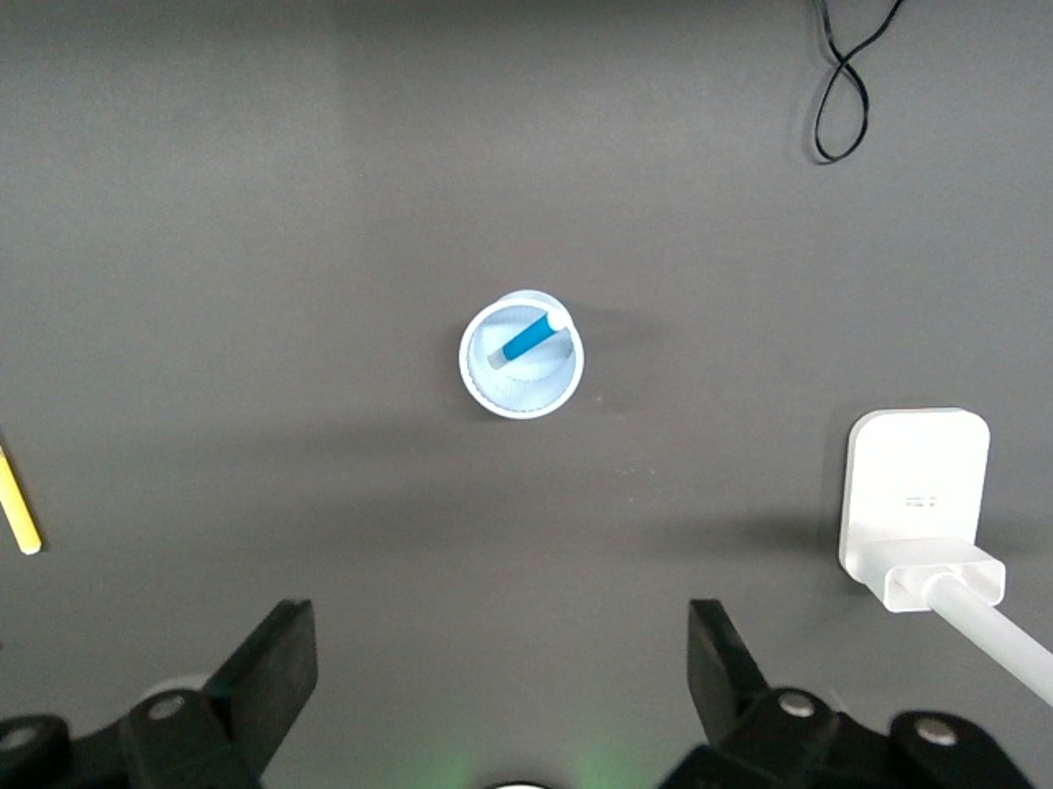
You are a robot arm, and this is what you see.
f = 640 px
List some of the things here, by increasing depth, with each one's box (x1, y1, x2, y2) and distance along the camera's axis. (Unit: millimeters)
blue marker: [489, 311, 571, 368]; 457 mm
black cable: [813, 0, 903, 164]; 501 mm
white cup: [459, 289, 584, 419]; 538 mm
yellow stick: [0, 447, 41, 554]; 599 mm

